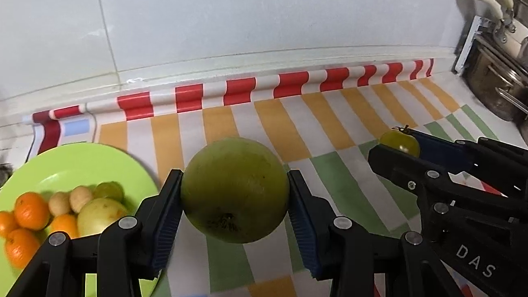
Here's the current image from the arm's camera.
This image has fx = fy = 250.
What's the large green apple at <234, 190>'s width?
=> 4.5 centimeters
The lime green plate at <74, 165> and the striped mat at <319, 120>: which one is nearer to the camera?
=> The lime green plate is closer to the camera.
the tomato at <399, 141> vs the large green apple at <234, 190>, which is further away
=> It would be the tomato.
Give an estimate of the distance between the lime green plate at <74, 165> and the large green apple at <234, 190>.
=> 23.3 centimeters
